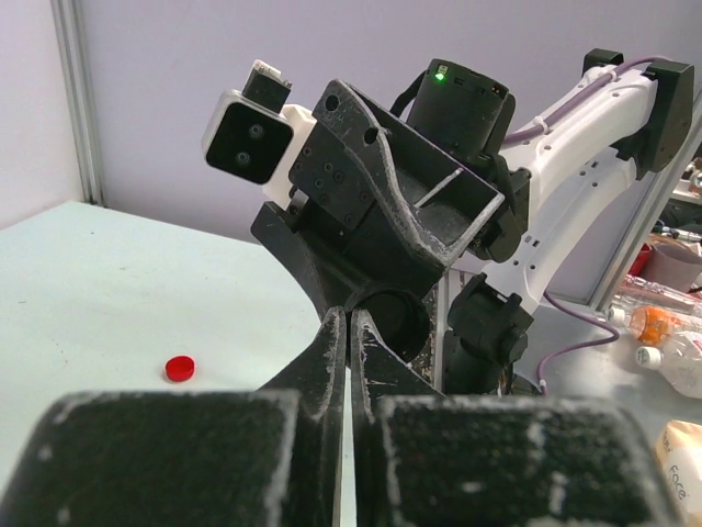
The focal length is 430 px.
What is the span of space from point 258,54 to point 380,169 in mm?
642

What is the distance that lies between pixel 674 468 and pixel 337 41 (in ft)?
2.344

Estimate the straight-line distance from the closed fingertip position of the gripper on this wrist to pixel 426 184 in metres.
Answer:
0.086

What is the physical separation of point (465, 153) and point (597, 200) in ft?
0.864

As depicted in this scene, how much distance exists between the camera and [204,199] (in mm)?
859

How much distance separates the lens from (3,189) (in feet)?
2.294

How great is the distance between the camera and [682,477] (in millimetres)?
423

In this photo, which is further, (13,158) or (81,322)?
(13,158)

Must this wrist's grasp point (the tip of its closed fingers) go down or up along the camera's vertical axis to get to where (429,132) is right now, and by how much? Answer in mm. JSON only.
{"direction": "up", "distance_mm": 103}

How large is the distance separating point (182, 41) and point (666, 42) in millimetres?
752

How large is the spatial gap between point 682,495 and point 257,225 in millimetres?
480

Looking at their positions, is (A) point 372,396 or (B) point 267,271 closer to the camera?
(A) point 372,396

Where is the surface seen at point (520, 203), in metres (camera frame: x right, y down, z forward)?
(0.132, -0.050, 0.340)

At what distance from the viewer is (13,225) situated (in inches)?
28.52

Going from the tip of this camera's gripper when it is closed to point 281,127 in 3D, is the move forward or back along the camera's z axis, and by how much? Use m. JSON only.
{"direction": "forward", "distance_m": 0.096}

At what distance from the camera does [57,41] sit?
0.732 m

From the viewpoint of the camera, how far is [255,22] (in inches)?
27.23

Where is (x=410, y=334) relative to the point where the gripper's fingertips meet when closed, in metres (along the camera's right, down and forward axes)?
(0.022, 0.007, 0.008)

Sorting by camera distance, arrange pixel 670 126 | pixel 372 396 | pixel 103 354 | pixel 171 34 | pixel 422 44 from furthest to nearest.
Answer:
pixel 171 34 > pixel 422 44 > pixel 103 354 > pixel 670 126 > pixel 372 396

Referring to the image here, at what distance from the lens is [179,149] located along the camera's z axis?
819mm

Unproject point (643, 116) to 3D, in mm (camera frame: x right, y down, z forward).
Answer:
(275, -143, 405)

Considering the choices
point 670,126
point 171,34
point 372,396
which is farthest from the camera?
point 171,34

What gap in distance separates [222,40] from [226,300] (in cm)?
43.7

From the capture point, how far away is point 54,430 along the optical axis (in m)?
0.033

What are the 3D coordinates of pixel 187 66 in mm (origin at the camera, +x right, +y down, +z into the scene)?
(-294, -350, 744)

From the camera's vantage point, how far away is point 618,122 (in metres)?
0.391
